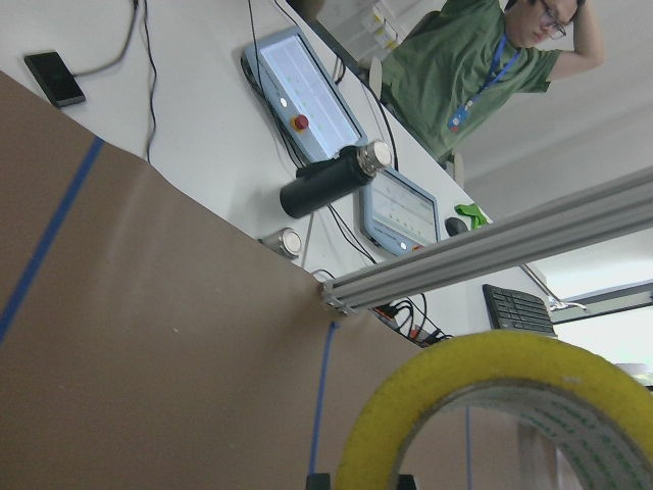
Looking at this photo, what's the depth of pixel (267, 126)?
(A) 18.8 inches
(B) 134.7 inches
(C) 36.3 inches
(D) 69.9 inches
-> (C) 36.3 inches
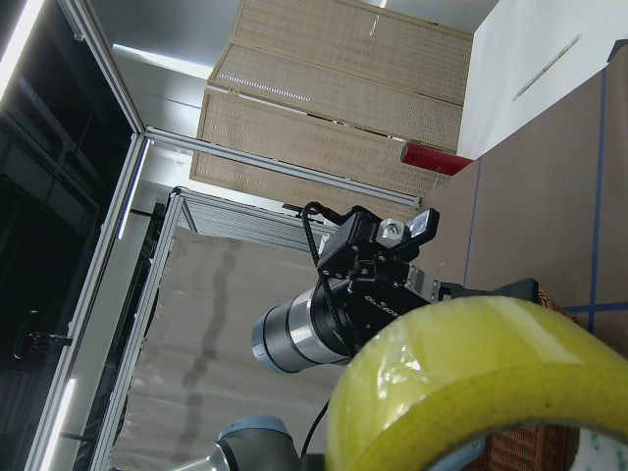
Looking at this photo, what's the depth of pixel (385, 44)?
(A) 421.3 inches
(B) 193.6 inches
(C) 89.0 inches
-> (C) 89.0 inches
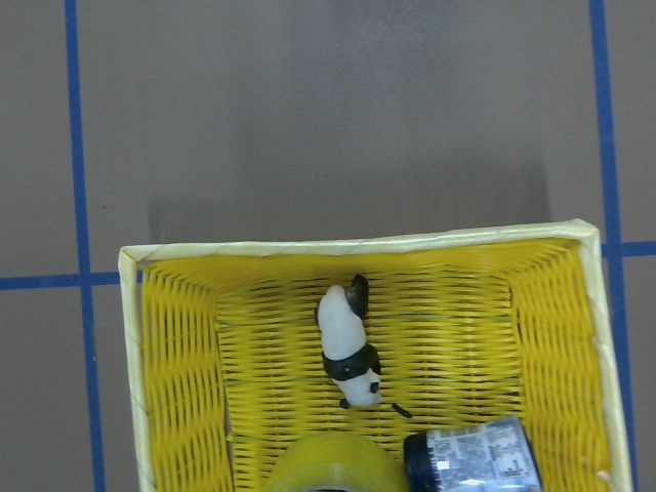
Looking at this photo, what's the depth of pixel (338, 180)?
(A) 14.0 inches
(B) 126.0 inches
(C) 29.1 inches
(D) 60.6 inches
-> (A) 14.0 inches
